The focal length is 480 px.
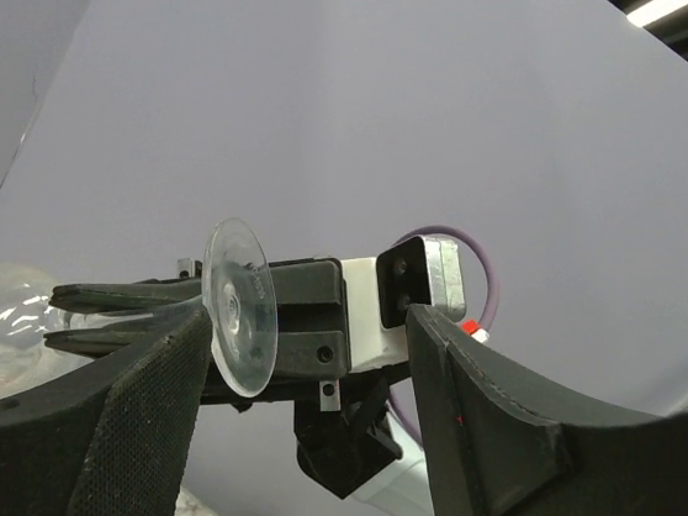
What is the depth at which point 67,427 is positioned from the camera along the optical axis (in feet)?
0.22

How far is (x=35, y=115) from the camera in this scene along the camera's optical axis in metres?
0.74

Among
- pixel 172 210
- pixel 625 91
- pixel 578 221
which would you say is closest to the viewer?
pixel 625 91

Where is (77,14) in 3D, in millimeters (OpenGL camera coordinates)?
(-386, 351, -678)

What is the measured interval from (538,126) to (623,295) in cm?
25.2

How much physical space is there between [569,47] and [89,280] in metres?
0.79

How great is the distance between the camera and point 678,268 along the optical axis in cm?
62.6

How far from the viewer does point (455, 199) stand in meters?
0.65

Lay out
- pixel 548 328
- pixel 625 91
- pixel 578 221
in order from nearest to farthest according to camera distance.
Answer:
pixel 625 91 < pixel 578 221 < pixel 548 328

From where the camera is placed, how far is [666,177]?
60.0 centimetres

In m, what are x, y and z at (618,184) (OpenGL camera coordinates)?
(0.345, 0.092, -0.611)

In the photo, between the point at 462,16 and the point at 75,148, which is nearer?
the point at 462,16

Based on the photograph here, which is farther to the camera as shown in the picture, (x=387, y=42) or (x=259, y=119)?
(x=259, y=119)

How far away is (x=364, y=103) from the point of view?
0.64m

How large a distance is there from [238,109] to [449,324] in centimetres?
62.3

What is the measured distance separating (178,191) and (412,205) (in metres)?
0.35

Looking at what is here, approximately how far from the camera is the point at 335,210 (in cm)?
68.7

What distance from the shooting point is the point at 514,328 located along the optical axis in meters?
0.68

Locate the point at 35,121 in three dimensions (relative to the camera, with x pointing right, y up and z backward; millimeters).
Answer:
(-488, 215, -742)

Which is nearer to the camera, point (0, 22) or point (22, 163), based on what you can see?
point (0, 22)

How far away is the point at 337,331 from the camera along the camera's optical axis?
23.0 cm

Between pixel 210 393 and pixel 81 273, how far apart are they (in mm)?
680

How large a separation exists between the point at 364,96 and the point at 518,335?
0.39 meters
